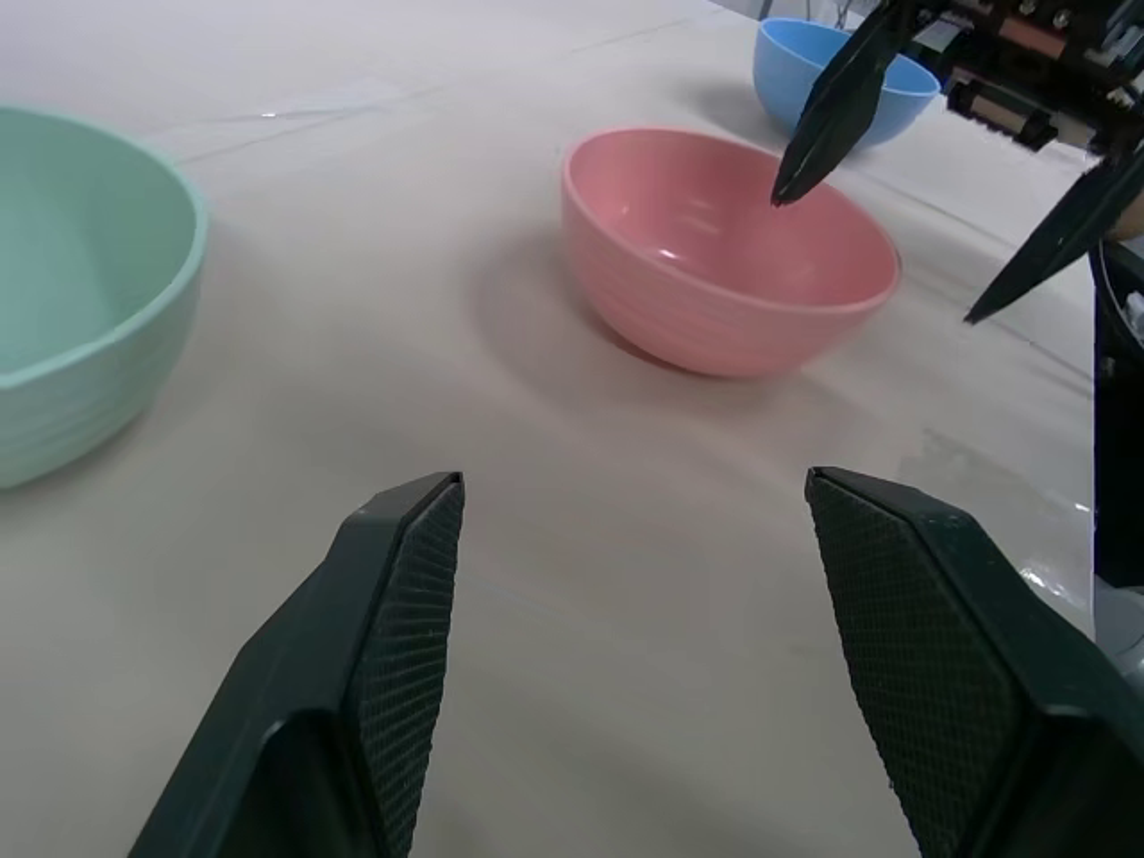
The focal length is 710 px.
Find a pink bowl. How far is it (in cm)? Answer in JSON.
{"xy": [796, 290], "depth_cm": 31.4}
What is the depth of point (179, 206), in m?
0.212
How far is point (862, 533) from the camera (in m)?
0.086
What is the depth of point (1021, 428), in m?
0.320
